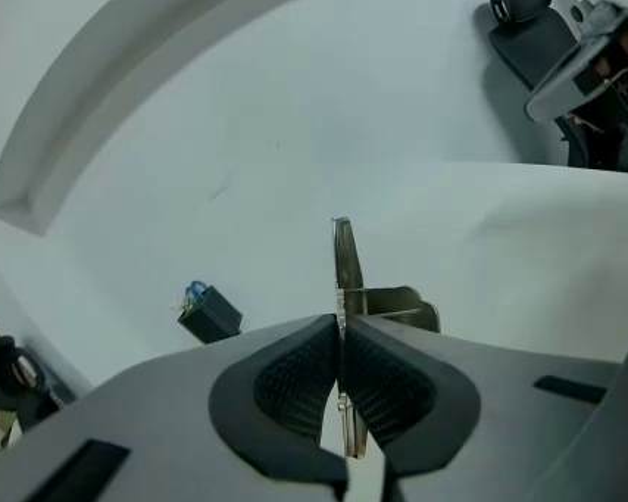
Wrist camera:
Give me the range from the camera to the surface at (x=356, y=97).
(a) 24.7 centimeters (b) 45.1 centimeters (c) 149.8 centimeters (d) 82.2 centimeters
(b)
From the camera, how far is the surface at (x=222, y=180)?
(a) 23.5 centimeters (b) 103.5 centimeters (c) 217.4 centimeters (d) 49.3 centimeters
(d)
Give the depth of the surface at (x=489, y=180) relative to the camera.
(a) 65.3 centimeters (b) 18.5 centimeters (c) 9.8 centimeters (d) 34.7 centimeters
(d)
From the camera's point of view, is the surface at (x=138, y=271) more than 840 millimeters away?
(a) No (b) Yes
(a)
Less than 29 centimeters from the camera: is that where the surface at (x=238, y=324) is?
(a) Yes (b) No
(b)
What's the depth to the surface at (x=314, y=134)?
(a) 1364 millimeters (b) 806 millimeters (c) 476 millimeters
(c)
